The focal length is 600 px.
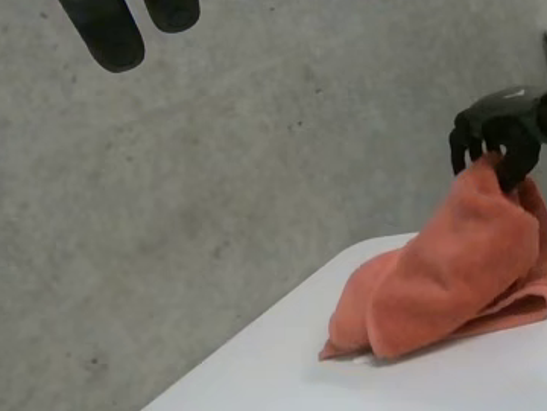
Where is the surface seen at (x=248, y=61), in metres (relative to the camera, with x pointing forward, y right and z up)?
(0.880, -0.035, 0.210)

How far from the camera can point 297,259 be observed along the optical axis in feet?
2.915

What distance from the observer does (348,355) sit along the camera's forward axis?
1.920 ft

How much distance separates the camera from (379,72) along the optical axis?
1068 millimetres

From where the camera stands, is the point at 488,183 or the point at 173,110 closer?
the point at 488,183

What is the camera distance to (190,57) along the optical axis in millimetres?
818

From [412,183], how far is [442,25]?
384 millimetres

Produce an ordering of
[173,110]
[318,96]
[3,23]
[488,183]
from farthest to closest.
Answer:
[318,96] → [173,110] → [3,23] → [488,183]

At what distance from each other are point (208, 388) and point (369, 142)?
0.529 metres

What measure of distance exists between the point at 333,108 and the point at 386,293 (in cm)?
51.2

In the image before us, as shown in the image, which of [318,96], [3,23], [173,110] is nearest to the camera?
[3,23]

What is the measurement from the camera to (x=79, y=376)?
67.2 cm

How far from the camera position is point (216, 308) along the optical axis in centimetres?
79.1

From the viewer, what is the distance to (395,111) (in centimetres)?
108.6

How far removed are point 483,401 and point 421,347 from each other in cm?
11.3

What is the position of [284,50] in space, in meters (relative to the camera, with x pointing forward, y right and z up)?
(0.929, 0.019, 0.240)

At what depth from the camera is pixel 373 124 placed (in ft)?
3.412

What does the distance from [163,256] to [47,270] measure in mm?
135

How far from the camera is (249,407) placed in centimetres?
57.9

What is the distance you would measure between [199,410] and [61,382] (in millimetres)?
151

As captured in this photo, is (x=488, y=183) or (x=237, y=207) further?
(x=237, y=207)

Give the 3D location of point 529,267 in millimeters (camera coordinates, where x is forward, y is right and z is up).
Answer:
(504, 226, -55)

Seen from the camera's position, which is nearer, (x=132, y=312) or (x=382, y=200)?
(x=132, y=312)
